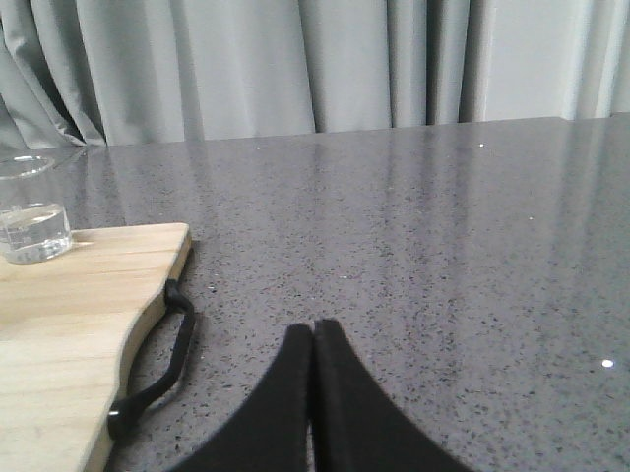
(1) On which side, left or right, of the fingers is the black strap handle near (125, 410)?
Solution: left
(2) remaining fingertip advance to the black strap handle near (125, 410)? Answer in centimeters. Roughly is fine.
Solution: 6 cm
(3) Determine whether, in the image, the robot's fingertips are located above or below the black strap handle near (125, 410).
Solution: above
